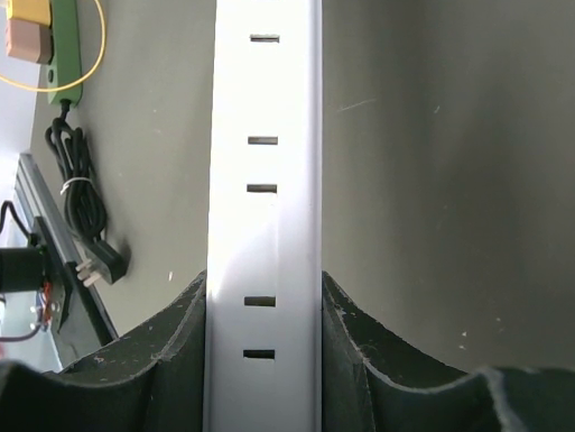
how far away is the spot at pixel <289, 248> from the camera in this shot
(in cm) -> approximately 11.1 centimetres
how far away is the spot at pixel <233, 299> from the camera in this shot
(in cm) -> approximately 11.0 centimetres
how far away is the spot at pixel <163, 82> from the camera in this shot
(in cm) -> approximately 36.6 centimetres
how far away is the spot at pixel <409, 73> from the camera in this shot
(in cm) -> approximately 19.2 centimetres
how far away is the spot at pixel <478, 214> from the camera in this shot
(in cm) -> approximately 16.9 centimetres
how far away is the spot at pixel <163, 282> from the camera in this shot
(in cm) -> approximately 36.4 centimetres
